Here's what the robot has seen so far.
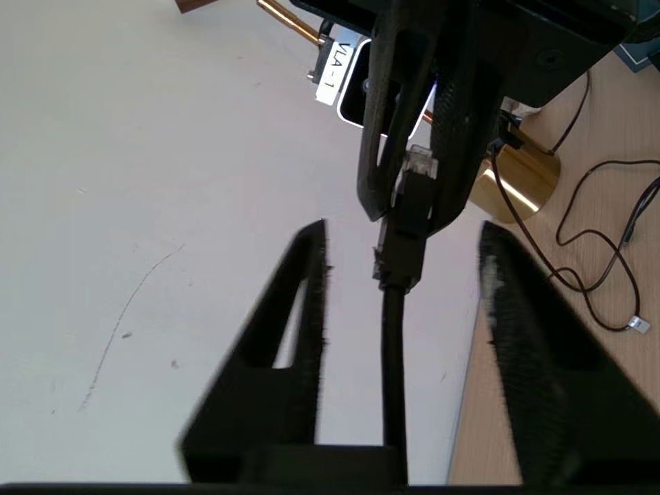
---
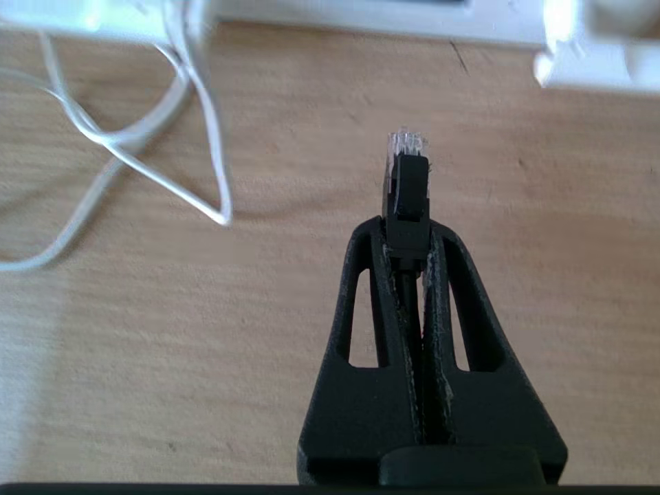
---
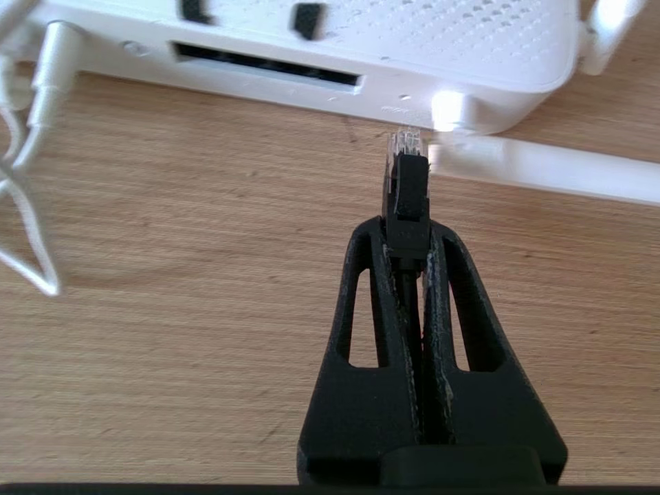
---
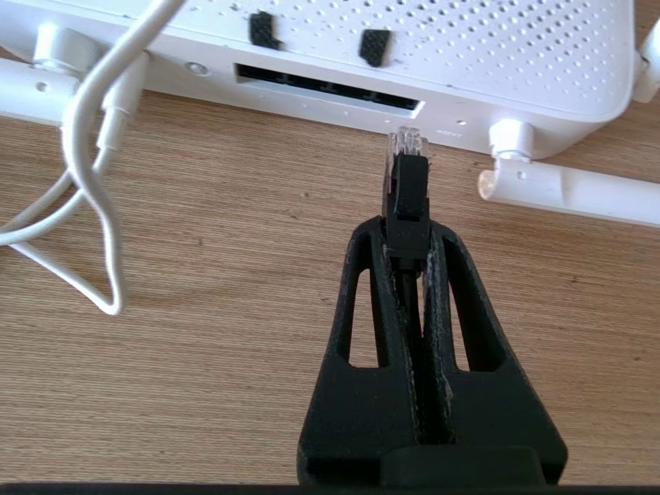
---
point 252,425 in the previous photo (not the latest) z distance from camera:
0.144m
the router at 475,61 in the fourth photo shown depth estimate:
0.134m
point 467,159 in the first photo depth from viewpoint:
0.134m
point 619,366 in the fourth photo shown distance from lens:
0.163m
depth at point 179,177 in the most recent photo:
0.156m
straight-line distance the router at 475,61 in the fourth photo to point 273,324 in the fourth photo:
0.105m
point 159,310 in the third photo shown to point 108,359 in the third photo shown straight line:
0.021m
